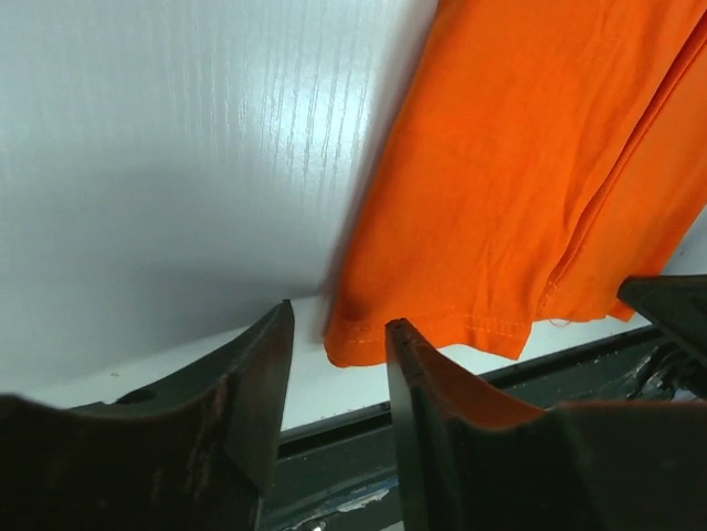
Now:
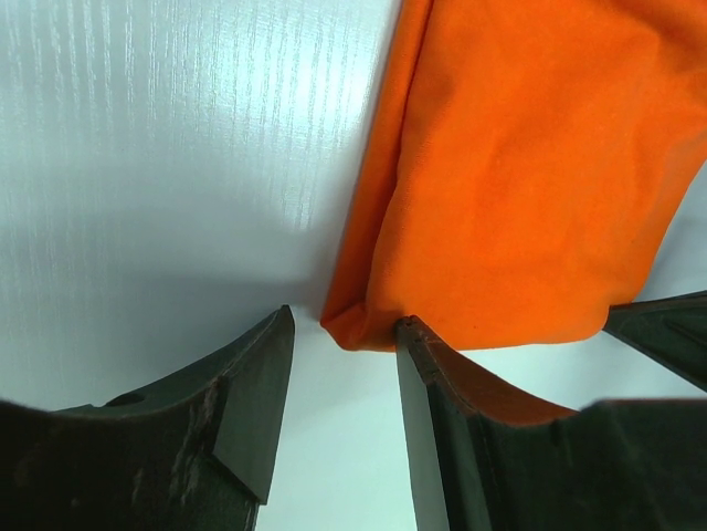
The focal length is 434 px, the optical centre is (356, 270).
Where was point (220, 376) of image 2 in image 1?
on the gripper
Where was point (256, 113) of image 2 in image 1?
moved
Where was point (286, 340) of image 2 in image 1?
on the gripper
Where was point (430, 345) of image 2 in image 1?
on the gripper
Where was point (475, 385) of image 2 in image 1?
on the gripper
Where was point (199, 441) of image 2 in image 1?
on the gripper
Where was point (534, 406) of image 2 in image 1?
on the gripper
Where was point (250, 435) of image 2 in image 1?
on the gripper
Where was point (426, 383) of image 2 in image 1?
on the gripper
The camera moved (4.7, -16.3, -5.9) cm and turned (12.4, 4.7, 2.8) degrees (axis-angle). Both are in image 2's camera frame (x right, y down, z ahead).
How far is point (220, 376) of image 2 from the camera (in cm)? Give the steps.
Same point in image 1: it moves with the camera, so can't triangulate
Estimated depth ~ 8.9 cm
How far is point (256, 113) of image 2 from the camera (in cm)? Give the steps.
Same point in image 1: it moved, so can't triangulate
Estimated depth ~ 11.6 cm
